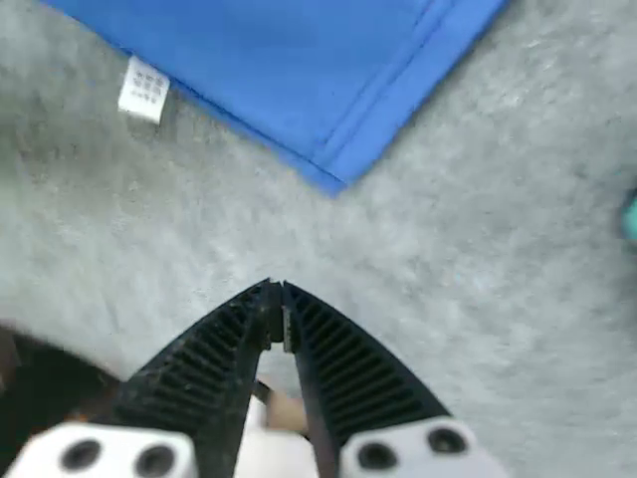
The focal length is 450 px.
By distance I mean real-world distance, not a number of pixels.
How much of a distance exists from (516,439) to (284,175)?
0.651 feet

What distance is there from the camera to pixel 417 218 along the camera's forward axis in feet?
0.610

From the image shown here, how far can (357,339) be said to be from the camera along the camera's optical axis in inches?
4.25

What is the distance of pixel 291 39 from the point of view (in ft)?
0.504

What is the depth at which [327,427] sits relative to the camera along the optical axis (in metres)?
0.083

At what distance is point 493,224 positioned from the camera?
7.30 inches

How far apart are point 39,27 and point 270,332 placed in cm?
13.1

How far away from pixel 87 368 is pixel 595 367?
0.257 metres

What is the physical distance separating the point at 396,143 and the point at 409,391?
10.4cm

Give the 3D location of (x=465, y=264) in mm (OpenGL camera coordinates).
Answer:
(66, -14, -196)

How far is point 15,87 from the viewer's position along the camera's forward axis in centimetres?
16.5

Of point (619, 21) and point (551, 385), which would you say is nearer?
point (619, 21)

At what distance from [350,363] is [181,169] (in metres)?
0.114

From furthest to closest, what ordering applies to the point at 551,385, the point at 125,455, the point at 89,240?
1. the point at 551,385
2. the point at 89,240
3. the point at 125,455

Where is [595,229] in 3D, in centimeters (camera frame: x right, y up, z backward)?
(11.5, 0.1, -18.4)

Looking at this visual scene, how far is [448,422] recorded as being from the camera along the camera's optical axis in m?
0.080

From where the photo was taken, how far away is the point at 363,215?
0.612 ft

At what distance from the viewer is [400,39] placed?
152 mm

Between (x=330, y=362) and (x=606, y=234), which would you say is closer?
(x=330, y=362)

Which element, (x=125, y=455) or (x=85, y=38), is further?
(x=85, y=38)

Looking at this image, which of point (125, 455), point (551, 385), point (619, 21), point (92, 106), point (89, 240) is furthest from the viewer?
point (551, 385)

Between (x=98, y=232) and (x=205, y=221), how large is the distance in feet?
0.154

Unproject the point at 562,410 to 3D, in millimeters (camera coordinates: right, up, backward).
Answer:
(131, -93, -238)
